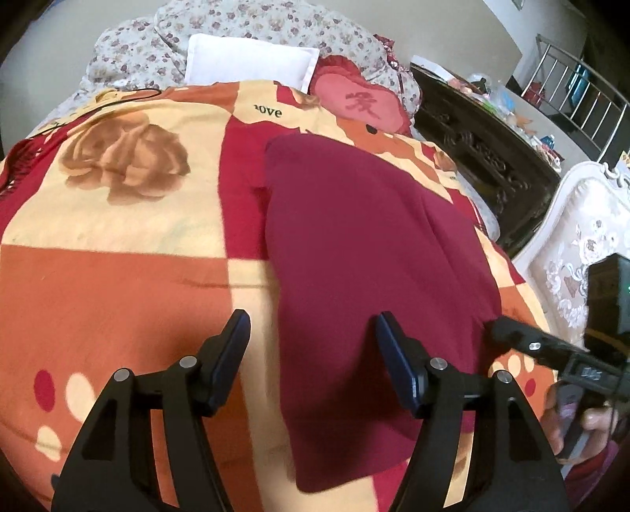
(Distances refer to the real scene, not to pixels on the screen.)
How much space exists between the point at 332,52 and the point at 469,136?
27.13 inches

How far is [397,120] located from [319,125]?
46.9 centimetres

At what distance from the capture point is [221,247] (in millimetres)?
173

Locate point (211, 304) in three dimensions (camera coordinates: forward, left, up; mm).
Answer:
(156, 69, -33)

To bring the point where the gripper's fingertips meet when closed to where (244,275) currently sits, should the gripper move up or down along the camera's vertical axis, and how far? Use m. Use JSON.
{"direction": "up", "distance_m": 0.021}

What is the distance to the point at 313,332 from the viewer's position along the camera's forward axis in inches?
4.83

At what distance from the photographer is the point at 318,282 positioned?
13.5 centimetres

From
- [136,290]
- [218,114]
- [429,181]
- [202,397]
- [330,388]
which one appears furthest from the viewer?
[429,181]

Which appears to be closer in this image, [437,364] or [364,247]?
[437,364]

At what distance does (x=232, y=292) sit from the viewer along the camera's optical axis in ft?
0.542

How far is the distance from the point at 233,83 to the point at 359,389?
517 mm

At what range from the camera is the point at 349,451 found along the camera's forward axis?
3.70 inches

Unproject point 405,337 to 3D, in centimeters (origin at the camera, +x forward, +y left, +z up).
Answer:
(9.3, -4.0, -3.4)

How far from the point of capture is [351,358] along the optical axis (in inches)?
4.50

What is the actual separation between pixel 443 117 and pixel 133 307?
130.7 centimetres

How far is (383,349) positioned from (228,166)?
0.275 metres

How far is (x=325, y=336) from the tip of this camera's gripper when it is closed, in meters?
0.014

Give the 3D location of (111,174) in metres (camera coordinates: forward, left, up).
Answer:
(0.179, 0.211, 0.087)

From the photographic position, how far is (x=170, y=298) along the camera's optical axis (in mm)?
145

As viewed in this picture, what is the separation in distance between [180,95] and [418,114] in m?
1.170

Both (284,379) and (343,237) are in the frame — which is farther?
(343,237)

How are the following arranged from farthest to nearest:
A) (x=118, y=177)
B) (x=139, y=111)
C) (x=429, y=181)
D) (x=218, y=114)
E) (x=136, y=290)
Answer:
(x=429, y=181) → (x=218, y=114) → (x=139, y=111) → (x=118, y=177) → (x=136, y=290)

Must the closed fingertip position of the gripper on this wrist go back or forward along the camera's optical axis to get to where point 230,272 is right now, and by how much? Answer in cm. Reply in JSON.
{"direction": "forward", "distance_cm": 3.9}

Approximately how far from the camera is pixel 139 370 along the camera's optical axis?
115mm

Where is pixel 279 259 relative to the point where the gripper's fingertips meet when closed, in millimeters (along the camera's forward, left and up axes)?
(19, 19, 33)

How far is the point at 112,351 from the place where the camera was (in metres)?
0.115

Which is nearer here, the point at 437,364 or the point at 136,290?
the point at 437,364
